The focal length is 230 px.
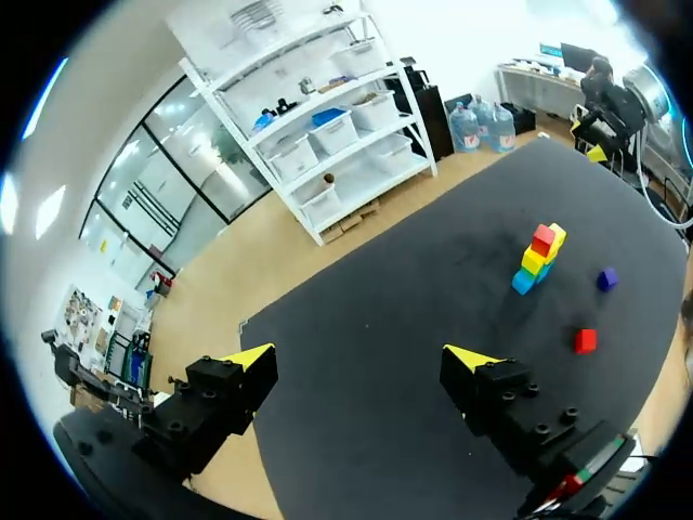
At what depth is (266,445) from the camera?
30.9cm

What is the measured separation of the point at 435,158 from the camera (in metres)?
1.725

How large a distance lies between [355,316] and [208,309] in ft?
6.743

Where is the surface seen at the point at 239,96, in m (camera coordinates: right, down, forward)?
(-0.845, -1.210, 1.146)

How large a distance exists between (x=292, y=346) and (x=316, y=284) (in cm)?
15.0

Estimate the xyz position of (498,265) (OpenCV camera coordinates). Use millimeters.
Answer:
(259, 2, 361)

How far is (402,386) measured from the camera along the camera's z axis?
0.314 meters

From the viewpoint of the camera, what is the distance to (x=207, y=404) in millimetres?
52

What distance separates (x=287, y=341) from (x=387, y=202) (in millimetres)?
1452

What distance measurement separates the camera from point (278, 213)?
7.565ft

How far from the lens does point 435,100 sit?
1.370 m

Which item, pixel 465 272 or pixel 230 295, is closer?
pixel 465 272

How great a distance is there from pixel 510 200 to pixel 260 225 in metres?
2.398

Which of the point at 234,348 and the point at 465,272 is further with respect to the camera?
the point at 234,348

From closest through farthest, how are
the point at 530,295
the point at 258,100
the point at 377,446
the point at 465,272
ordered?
the point at 377,446 → the point at 530,295 → the point at 465,272 → the point at 258,100

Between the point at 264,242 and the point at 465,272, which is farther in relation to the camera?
the point at 264,242

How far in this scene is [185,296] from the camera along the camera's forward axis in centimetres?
222.8

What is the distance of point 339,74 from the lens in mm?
1274

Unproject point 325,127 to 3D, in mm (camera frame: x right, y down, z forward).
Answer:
(-193, -834, 1194)

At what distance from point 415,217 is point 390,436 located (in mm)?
452

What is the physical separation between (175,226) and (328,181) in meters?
2.544

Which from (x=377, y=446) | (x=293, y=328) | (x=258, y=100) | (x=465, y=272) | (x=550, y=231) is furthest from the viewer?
(x=258, y=100)

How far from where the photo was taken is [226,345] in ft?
4.855
